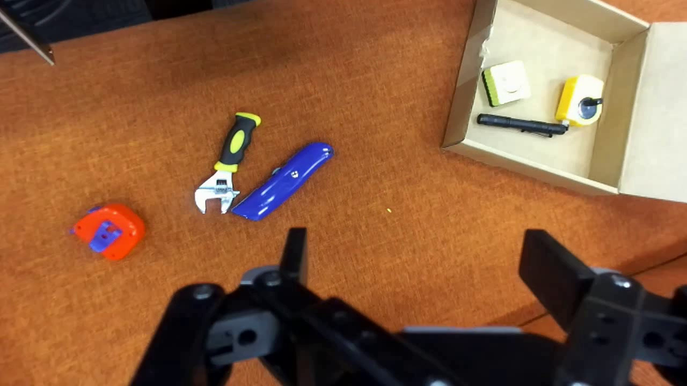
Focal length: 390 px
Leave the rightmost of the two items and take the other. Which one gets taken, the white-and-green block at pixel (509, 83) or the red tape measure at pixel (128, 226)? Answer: The red tape measure
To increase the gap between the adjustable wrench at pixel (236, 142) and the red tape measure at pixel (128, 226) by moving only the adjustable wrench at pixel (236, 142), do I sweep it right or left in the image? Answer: Right
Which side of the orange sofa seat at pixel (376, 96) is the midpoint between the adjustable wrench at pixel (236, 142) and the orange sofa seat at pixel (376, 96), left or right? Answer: Left
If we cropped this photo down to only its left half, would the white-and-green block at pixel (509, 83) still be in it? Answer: No
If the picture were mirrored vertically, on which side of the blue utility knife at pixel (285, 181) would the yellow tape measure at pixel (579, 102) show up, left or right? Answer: Right
